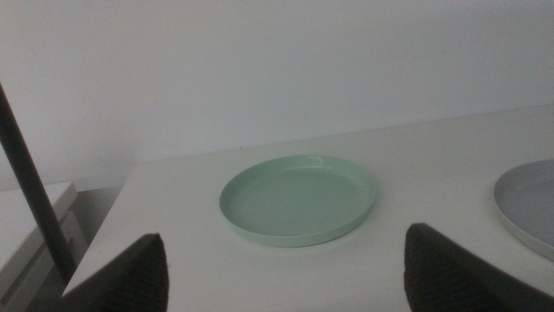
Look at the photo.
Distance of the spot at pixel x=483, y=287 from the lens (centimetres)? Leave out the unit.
8.0

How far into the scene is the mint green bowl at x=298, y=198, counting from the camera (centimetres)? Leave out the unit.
47.0

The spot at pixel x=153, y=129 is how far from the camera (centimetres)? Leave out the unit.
61.4

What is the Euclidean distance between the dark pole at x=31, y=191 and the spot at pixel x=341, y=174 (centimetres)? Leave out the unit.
34.5

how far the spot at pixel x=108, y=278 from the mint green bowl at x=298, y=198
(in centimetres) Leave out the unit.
38.8

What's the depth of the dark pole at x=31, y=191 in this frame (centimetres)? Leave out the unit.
38.8

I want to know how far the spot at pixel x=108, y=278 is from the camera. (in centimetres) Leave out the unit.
8.8

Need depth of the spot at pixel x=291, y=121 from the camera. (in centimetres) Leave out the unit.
61.9

